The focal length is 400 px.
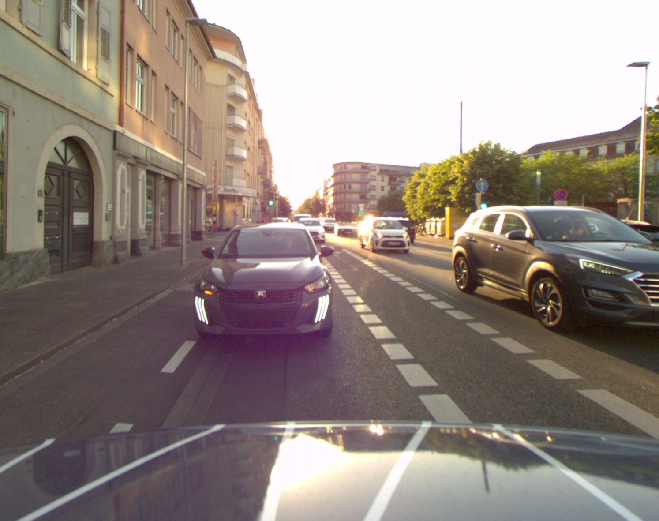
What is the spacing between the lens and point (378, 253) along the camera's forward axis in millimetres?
17911

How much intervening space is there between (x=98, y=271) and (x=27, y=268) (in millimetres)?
2901

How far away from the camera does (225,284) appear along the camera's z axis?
474cm

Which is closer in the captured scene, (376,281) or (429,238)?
(376,281)

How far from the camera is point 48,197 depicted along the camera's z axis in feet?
27.3

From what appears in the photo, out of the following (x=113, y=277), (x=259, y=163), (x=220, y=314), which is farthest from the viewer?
(x=259, y=163)

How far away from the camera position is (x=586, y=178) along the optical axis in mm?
74720

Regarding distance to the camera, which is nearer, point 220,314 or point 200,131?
point 220,314

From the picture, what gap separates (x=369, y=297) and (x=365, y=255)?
29.5 feet

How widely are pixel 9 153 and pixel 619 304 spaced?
31.0ft

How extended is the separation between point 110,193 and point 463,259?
30.7 ft

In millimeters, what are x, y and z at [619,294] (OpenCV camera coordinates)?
(3092, 337, 4723)

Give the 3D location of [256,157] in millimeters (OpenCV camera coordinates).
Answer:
(-10439, -14571, 54717)

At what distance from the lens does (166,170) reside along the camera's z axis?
1513 cm

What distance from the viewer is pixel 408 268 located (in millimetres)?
12669

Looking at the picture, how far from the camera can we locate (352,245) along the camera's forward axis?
23.0 metres

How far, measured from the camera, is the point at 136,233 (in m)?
12.7

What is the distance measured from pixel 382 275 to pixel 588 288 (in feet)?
21.8

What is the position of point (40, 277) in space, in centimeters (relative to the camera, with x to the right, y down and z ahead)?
(-588, 34, 768)

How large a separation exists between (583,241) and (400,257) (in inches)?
367

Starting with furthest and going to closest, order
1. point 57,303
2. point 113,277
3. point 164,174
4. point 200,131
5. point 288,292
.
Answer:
point 200,131, point 164,174, point 113,277, point 57,303, point 288,292

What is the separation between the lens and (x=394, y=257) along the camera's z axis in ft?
52.7

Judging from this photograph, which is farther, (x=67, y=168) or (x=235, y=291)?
(x=67, y=168)
